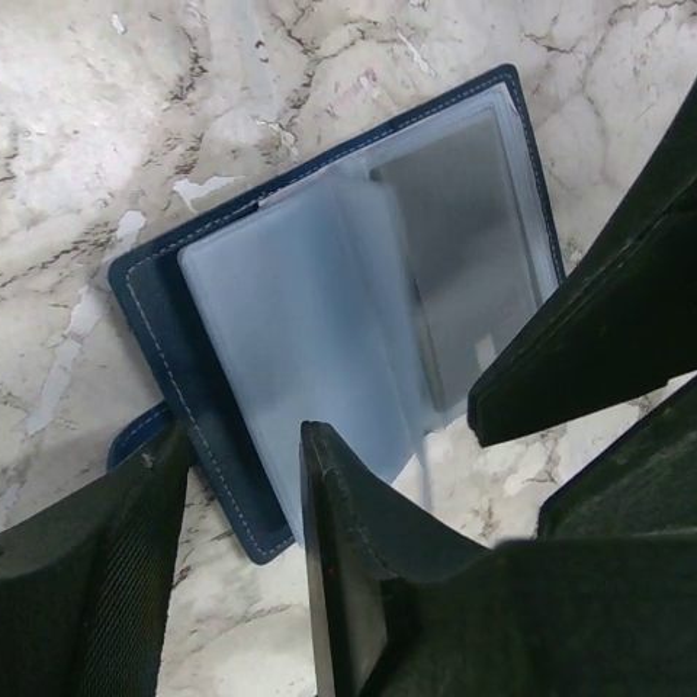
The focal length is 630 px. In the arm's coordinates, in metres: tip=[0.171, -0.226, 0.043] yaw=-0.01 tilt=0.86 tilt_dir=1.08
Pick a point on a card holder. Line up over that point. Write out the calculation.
Card holder: at (325, 305)
Going straight down, the gripper lands at: (194, 409)
Gap right in the picture: about 0.041 m
Gap up in the picture: about 0.028 m
Picture right, in the arm's axes = (cos(yaw), sin(yaw)) = (cos(-0.01), sin(-0.01)) = (1.000, -0.010)
Picture up, in the arm's axes = (-sin(yaw), cos(yaw)) = (0.010, 1.000)
Move = gap right * picture right + gap up * picture up = 0.041 * (1.000, -0.010) + 0.028 * (0.010, 1.000) = (0.041, 0.028) m
Goal = tip + move = (0.171, -0.226) + (0.041, 0.028) = (0.212, -0.198) m
Length of the move = sqrt(0.041^2 + 0.028^2) = 0.050 m
Lined up already (within 0.02 m)? 0.050 >= 0.02, so no
